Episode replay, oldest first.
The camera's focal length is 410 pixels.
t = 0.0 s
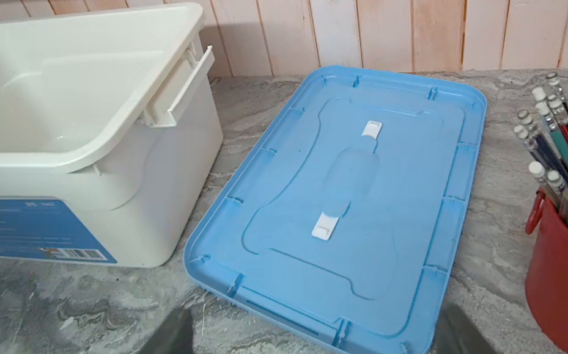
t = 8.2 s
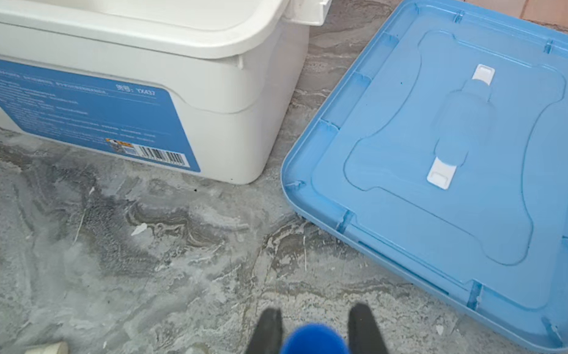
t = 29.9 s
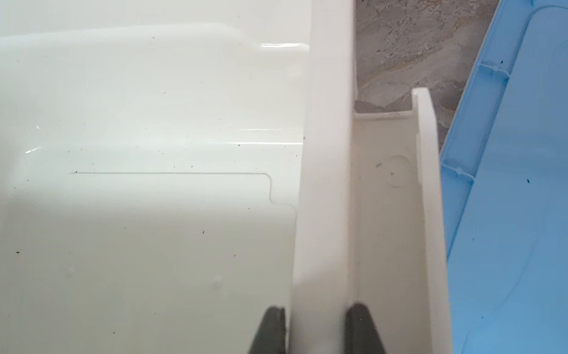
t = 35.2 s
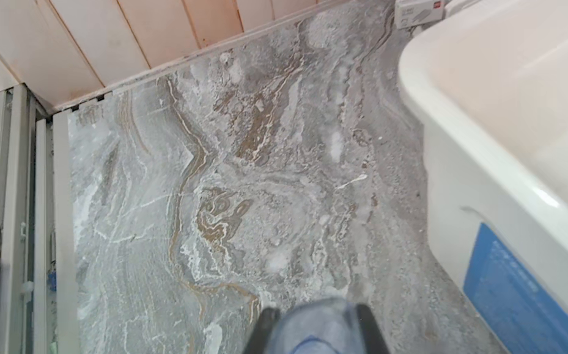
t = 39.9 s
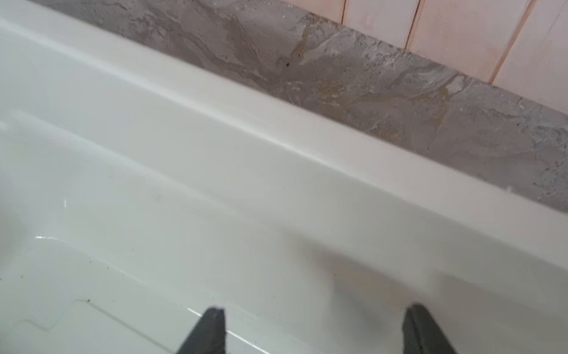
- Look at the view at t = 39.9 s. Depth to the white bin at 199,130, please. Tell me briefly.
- Roughly 4.7 inches from the viewpoint.
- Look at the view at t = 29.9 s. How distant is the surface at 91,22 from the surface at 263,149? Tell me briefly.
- Just about 4.7 inches.
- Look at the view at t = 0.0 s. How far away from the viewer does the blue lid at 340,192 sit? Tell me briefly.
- Approximately 17.5 inches.
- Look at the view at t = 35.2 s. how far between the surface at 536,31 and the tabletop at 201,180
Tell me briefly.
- I'd say 11.6 inches.
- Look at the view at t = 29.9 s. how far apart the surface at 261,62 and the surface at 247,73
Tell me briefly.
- They're about 0.5 inches apart.
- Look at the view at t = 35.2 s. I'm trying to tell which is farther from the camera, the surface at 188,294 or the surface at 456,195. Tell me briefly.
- My answer is the surface at 188,294.
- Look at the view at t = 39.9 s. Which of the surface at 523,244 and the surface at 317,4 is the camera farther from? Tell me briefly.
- That's the surface at 317,4.
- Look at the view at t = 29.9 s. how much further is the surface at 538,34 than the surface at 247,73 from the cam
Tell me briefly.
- About 2.3 inches further away.
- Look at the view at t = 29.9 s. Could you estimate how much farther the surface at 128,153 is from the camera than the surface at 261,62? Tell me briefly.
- Something like 4.1 inches.
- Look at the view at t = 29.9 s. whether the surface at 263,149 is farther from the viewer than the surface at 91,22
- Yes.
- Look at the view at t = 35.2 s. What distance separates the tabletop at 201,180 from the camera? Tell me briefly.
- The camera is 15.4 inches from the tabletop at 201,180.
